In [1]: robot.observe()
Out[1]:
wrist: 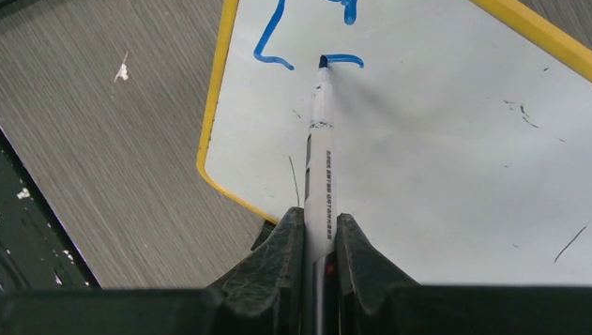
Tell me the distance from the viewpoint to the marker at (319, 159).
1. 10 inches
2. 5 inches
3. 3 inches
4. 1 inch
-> 2
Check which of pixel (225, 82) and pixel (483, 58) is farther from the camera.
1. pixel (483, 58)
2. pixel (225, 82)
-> 2
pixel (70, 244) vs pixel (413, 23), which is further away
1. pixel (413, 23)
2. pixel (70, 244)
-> 2
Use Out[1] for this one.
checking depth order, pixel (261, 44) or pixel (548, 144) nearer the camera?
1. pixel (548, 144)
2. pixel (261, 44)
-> 1
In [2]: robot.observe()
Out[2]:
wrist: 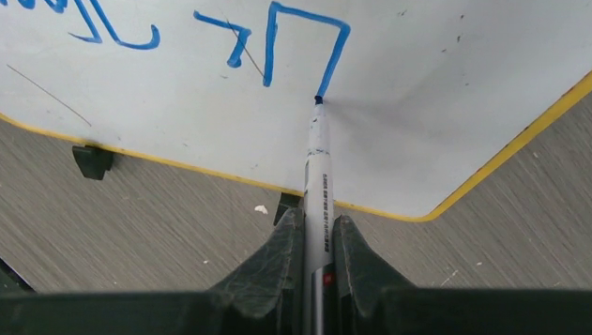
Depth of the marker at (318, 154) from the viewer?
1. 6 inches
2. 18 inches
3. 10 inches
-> 1
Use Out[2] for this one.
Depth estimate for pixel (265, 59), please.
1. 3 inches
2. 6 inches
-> 2
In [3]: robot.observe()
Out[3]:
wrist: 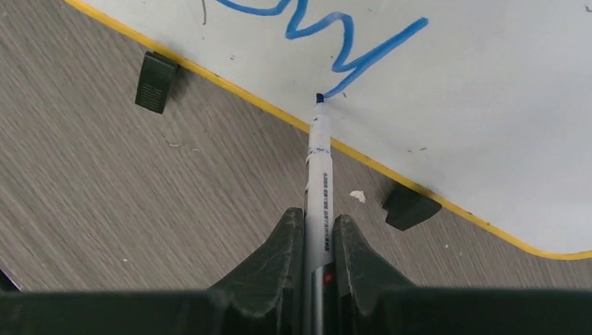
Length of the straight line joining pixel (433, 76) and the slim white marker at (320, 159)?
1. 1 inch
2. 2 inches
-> 2
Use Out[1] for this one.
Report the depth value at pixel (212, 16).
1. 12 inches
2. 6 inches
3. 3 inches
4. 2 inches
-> 1
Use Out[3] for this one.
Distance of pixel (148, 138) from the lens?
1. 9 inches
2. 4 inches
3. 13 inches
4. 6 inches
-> 1
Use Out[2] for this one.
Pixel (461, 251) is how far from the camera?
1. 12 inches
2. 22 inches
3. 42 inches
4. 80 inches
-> 1
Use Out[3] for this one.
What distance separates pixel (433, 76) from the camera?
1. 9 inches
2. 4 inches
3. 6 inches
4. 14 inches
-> 3
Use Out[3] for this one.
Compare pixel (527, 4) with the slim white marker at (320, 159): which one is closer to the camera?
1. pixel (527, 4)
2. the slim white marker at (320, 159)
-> 1
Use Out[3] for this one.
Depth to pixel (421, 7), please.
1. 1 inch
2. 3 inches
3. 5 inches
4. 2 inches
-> 3
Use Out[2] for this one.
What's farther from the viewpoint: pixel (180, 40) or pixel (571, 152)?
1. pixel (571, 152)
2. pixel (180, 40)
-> 1
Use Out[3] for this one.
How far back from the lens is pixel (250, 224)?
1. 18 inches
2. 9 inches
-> 2
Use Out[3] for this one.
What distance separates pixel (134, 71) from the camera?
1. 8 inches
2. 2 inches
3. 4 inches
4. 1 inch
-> 1
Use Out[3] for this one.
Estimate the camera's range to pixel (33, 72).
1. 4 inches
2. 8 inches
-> 2
